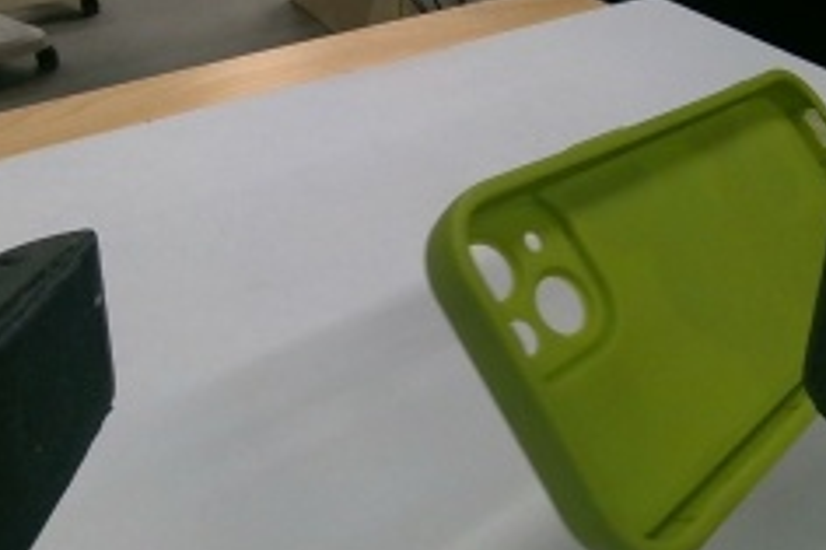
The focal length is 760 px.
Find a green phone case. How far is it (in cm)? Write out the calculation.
Pixel: (621, 257)
Edge pixels: (603, 138), (767, 467)
Size in the image = sqrt((767 - 603)^2 + (467 - 138)^2) = 368 px
True size ≈ 7.6 cm
Depth = focal length * true size / size in the image = 760 * 7.6 / 368 = 15.7 cm
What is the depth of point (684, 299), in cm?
17.2
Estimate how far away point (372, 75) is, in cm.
47.9
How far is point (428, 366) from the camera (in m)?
0.287
